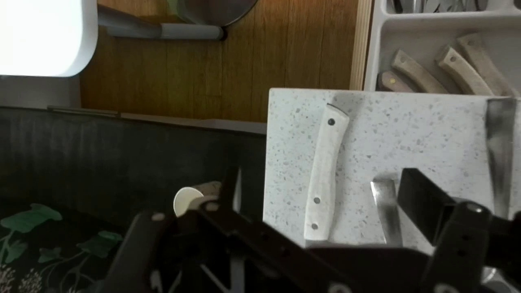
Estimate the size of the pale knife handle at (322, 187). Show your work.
Physical span ≈ 12.1 cm
Edges: (314, 240), (336, 108)
Apparent span = √((336 − 314)² + (240 − 108)²) = 134 px
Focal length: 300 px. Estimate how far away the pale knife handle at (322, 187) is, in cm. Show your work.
Depth = focal length × physical span ÷ apparent span = 300 × 12.1 ÷ 134 = 27.1 cm
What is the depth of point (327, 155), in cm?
25.4
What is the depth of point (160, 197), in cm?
79.8
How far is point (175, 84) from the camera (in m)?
1.328
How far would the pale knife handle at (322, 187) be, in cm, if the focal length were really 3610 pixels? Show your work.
Depth = focal length × physical span ÷ apparent span = 3610 × 12.1 ÷ 134 = 326.0 cm
